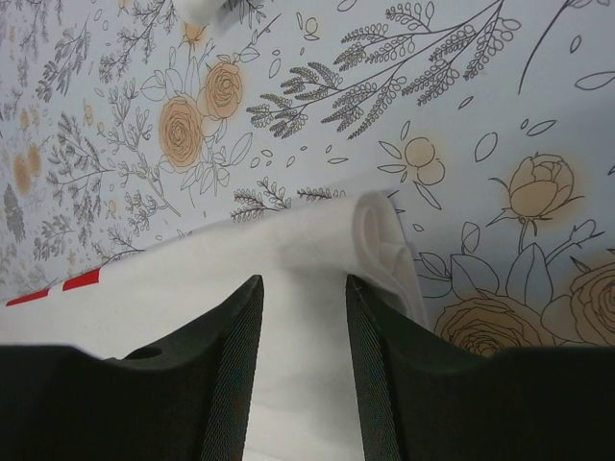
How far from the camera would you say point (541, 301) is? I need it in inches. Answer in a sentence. From where the picture was taken, point (541, 301) is about 4.5 in away.
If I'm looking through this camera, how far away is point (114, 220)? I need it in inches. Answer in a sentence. In this image, the depth of point (114, 220) is roughly 10.4 in.
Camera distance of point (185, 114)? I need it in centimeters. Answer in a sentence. In this image, the depth of point (185, 114) is roughly 20.1 cm.
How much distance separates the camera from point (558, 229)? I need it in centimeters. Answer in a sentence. Looking through the camera, point (558, 229) is about 10.8 cm away.
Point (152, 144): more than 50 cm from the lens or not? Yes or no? No.
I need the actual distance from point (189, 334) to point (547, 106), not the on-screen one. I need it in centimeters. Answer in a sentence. The segment joining point (189, 334) and point (547, 106) has a length of 11.4 cm.
